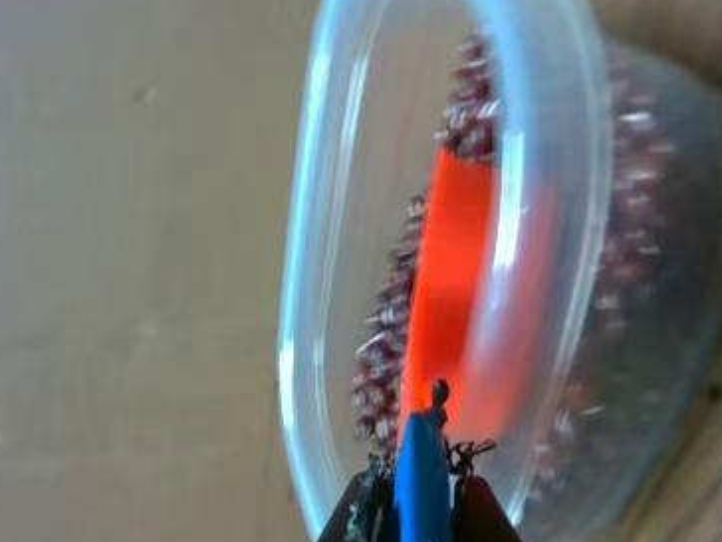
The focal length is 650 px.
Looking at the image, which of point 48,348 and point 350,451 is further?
point 48,348

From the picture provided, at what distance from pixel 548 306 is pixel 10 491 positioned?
1.998 feet

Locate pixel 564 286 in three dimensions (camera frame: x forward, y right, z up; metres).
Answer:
(0.087, 0.028, -0.002)

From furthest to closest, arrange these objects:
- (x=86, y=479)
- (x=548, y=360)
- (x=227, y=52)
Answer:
(x=86, y=479)
(x=227, y=52)
(x=548, y=360)

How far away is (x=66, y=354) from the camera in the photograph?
1.728 feet

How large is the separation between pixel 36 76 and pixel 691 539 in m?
0.43

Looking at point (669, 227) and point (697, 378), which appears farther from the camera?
point (697, 378)

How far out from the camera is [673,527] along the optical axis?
0.493 ft

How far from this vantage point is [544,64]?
0.09 metres

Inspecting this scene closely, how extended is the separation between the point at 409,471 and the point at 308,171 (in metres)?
0.12

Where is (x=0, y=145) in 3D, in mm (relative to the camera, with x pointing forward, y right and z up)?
(438, -226, 79)

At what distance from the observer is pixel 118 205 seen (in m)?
0.48

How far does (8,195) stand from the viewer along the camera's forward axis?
17.91 inches

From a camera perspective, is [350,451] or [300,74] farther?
[300,74]

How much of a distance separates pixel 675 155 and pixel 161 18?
38.9cm

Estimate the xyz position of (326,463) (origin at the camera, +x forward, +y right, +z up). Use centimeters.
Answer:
(20.2, -1.0, -5.9)

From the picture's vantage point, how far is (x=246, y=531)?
26.87 inches

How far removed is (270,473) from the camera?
579mm

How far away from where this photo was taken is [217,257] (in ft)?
1.71

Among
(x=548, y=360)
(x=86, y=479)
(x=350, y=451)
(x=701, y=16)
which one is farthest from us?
(x=86, y=479)

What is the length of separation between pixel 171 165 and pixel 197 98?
5.2cm

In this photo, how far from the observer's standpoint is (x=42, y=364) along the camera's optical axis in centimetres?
52.5

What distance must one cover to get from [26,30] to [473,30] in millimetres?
342
